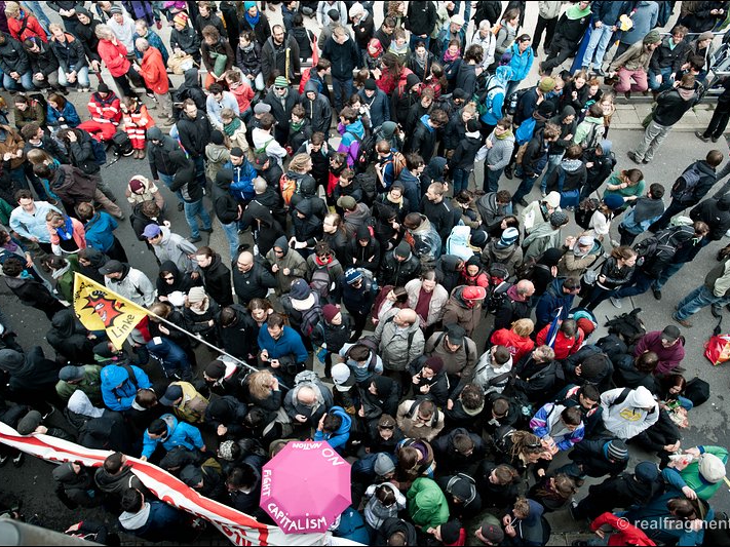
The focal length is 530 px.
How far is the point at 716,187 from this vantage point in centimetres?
1039

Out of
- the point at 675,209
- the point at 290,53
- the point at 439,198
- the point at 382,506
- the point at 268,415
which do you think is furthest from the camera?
the point at 290,53

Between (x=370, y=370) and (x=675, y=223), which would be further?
(x=675, y=223)

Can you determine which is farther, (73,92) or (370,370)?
(73,92)

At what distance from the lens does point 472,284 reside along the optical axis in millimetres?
6987

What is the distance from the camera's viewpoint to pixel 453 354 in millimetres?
6292

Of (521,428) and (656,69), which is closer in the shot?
(521,428)

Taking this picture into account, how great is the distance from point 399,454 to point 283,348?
6.70 feet

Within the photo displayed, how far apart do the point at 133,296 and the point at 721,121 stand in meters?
11.6

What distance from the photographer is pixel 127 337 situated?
655 centimetres

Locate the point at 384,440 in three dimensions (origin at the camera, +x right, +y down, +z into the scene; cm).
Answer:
(21, 182, 574)

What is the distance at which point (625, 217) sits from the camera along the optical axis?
860 cm

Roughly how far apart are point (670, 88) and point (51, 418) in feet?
39.6

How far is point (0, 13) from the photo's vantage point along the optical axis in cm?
1157

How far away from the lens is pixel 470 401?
570cm

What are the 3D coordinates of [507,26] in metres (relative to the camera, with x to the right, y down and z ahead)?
(2.99, -5.19, 11.04)

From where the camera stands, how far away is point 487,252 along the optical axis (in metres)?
7.50

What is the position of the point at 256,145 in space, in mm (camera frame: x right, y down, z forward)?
(-1743, -2056, 8439)

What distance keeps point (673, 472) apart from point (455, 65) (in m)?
7.83

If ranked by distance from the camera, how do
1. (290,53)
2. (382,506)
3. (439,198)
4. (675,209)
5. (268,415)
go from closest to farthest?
(382,506) → (268,415) → (439,198) → (675,209) → (290,53)

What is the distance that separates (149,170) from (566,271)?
808 centimetres

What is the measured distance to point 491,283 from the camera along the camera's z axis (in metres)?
7.10

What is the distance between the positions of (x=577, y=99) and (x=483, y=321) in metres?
4.67
